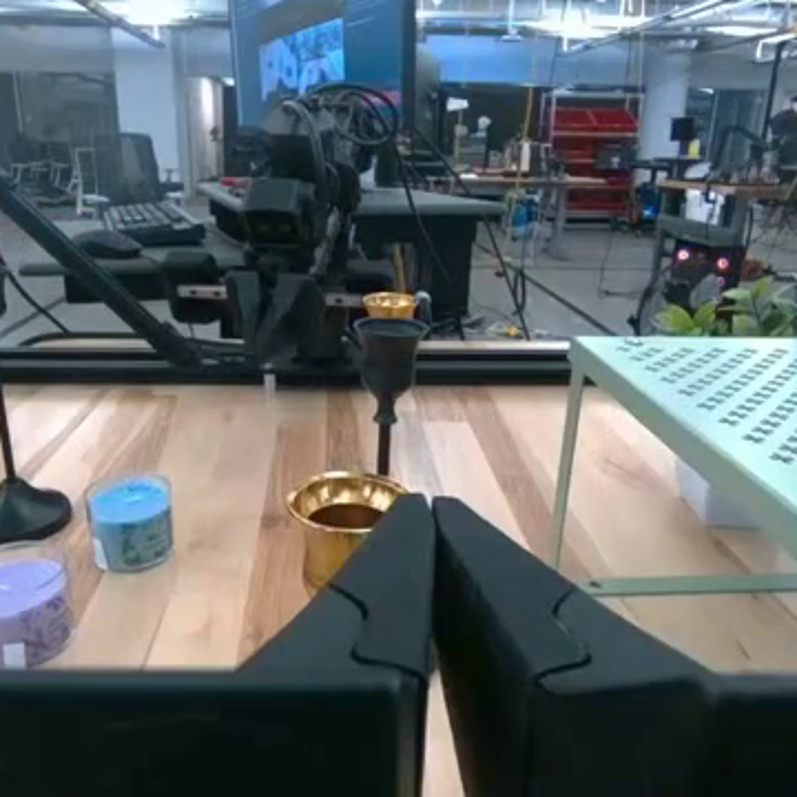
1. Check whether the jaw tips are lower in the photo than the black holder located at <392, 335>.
Yep
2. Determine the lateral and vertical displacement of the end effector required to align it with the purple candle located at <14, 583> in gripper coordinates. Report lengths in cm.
18.2 left, then 15.2 down
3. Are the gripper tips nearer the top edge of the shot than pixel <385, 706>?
Yep
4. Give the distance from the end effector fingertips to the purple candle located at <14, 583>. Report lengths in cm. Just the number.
31.2
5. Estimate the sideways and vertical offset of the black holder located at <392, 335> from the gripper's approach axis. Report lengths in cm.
0.2 right, then 2.5 down
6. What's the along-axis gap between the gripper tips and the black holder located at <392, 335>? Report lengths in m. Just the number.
0.200
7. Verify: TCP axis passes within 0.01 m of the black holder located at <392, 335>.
Nope
